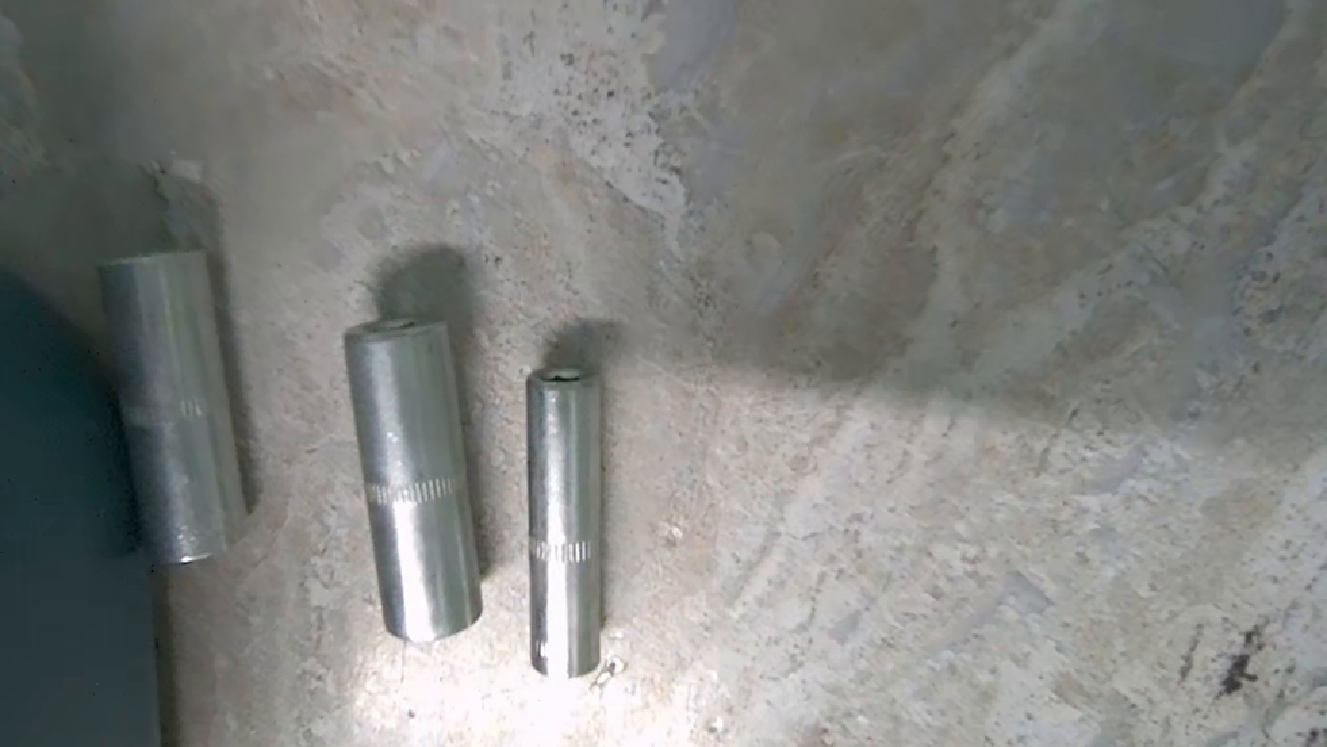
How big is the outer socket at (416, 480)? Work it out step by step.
Physical size: about 4.8 cm
Edges: (393, 320), (439, 637)
Apparent size = sqrt((439 - 393)^2 + (637 - 320)^2) = 320 px
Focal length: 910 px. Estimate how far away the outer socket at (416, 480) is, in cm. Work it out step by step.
Depth = focal length * physical size / apparent size = 910 * 4.8 / 320 = 13.7 cm
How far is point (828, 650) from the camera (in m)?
0.15
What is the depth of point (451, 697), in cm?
16.3
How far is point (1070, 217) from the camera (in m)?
0.13
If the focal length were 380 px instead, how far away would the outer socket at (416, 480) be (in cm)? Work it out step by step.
Depth = focal length * physical size / apparent size = 380 * 4.8 / 320 = 5.7 cm
